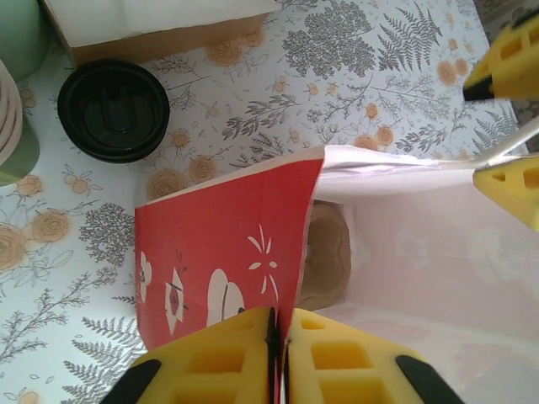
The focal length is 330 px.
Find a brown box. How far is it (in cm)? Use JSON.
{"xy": [159, 38], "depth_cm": 29.9}
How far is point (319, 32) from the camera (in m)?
0.425
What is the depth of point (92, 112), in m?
0.289
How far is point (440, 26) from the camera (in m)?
0.521
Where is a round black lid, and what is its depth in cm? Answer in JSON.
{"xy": [114, 109], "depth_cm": 29.9}
